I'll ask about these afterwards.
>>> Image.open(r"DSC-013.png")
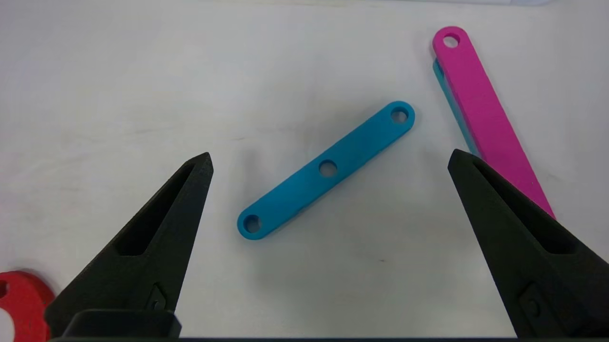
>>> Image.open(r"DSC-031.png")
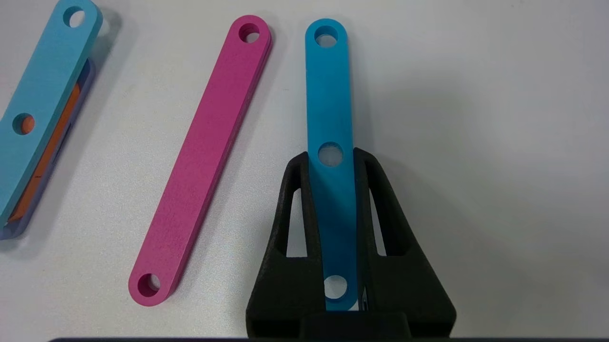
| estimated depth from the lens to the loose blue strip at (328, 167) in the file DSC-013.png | 172 millimeters |
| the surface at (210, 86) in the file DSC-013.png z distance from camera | 194 millimeters |
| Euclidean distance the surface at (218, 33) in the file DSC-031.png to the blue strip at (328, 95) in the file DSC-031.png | 62 millimeters |
